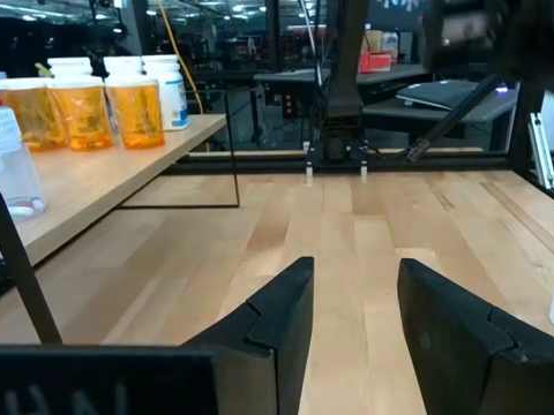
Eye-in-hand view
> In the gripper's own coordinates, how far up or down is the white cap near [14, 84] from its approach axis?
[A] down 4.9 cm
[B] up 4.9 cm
[B]
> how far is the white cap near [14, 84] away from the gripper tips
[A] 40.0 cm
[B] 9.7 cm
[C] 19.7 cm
[A]
